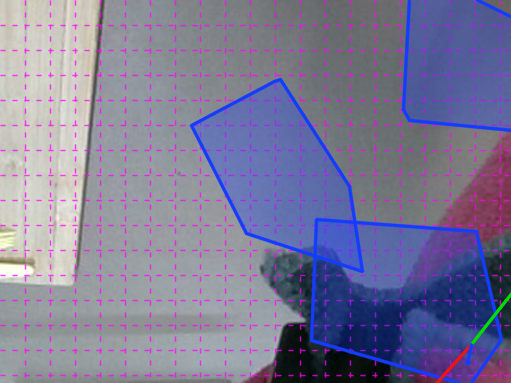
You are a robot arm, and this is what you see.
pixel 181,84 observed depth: 51 cm
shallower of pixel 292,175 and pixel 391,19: Pixel 391,19
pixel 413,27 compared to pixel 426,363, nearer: Pixel 426,363
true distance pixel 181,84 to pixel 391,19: 16 cm
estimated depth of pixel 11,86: 50 cm
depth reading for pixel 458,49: 49 cm
